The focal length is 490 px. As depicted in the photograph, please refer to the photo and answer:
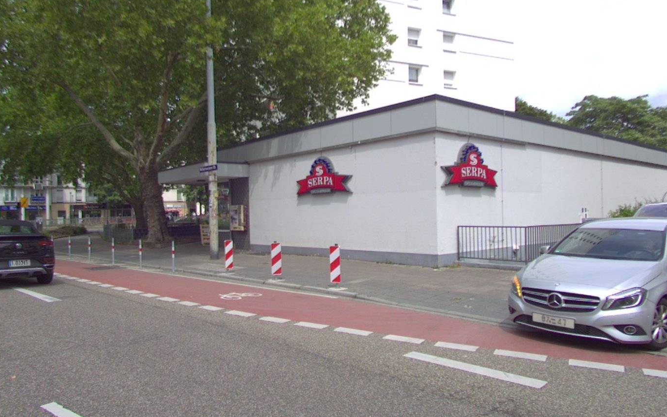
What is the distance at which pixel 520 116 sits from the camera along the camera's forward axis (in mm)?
15816

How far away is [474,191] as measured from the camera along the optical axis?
14121mm

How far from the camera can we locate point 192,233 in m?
28.7

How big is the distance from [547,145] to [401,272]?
8.81 metres

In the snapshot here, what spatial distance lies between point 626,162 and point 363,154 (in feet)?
47.2

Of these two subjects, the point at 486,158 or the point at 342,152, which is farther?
the point at 342,152

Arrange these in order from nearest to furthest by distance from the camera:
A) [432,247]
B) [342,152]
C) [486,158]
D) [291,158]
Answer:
[432,247] → [486,158] → [342,152] → [291,158]

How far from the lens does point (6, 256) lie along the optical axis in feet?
29.9

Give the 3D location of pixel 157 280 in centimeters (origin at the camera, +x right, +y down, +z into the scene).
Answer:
(-406, 162, 1103)

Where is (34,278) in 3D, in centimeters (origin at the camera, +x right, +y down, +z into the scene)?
(-709, 161, 1114)

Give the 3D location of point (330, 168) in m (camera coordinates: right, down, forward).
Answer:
(-0.10, -1.26, 15.87)

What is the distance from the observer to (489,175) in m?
14.4

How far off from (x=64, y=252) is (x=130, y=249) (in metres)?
11.9

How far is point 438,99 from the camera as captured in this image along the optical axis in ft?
42.4

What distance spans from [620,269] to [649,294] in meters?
0.41

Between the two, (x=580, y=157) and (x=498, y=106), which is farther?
(x=580, y=157)

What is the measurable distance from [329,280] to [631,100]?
66601 millimetres

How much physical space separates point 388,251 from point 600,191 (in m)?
11.3

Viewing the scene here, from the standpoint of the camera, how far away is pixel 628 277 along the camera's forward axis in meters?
6.01

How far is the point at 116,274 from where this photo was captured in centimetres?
1240

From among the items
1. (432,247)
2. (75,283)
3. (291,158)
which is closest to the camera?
(75,283)

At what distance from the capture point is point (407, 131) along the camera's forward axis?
538 inches

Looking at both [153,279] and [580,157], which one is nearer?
[153,279]
